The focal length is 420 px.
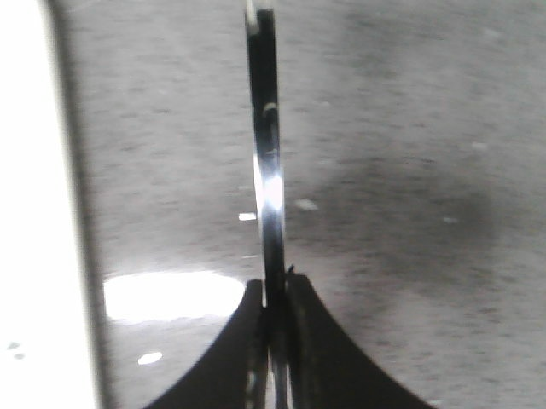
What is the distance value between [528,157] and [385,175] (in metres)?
0.066

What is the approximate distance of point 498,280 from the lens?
0.197 m

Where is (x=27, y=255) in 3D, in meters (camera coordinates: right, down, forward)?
(-0.115, 0.029, 0.201)

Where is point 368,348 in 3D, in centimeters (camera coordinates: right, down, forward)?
(4.6, 7.3, 19.9)

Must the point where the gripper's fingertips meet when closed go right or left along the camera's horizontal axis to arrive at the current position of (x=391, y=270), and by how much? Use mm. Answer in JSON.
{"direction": "right", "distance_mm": 54}

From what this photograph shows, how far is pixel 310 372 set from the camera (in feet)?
0.232

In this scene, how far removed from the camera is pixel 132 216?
0.200 metres

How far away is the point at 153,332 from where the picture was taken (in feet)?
0.662

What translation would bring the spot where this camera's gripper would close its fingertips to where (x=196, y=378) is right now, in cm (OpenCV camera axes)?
(-1.5, -0.2, -4.7)

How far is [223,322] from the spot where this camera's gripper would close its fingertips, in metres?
0.093

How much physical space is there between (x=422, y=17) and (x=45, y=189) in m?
0.192

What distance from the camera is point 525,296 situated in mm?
197

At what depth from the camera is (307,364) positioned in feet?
0.241

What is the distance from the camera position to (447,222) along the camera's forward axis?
197 mm

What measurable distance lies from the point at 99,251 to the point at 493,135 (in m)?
0.192

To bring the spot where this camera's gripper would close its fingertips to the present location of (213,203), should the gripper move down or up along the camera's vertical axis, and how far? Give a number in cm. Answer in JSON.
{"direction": "up", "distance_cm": 2.8}

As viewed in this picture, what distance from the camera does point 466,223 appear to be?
0.197 m

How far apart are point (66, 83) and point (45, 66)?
11 mm

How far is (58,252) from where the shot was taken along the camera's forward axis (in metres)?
0.200

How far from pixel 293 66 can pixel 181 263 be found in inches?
4.22

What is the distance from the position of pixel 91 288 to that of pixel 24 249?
0.120 ft

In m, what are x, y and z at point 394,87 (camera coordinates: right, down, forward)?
(0.058, -0.050, 0.196)
